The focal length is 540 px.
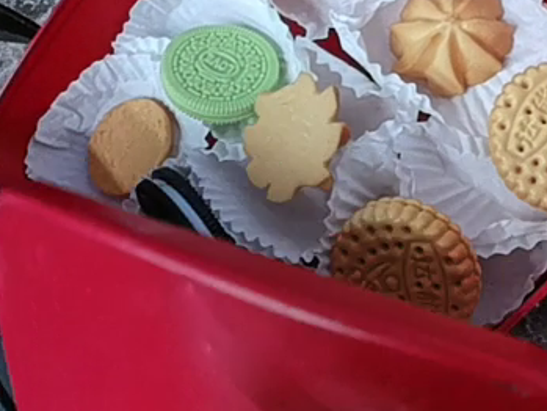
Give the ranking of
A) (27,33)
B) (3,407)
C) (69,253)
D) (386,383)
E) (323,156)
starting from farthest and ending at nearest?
(3,407) → (27,33) → (323,156) → (69,253) → (386,383)

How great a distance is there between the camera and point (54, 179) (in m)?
0.22

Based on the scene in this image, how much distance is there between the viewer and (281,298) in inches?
4.21

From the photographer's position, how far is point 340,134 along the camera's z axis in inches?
6.24

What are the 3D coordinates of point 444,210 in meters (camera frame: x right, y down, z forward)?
(0.051, 0.002, 0.154)

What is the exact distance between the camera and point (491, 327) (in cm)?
13.8

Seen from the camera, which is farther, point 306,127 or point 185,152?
point 185,152

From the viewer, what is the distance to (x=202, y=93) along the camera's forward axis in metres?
0.19

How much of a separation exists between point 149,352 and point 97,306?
1.9 cm

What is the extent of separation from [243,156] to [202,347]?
8.9cm

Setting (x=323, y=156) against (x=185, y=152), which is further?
(x=185, y=152)

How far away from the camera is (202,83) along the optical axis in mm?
188

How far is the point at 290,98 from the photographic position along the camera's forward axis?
175mm

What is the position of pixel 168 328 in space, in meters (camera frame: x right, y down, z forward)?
(-0.025, 0.029, 0.123)

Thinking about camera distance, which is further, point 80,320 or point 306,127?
point 306,127

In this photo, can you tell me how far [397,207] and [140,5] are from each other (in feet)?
0.44

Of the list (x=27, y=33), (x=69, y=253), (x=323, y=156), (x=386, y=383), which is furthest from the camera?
(x=27, y=33)

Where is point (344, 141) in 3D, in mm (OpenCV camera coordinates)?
(21, -19, 160)

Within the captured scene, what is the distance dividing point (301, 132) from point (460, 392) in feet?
0.33

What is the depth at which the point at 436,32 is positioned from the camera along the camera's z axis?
0.539 ft

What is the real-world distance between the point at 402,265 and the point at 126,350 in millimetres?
81

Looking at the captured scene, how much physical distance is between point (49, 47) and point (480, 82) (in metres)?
0.16

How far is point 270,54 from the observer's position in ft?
0.65
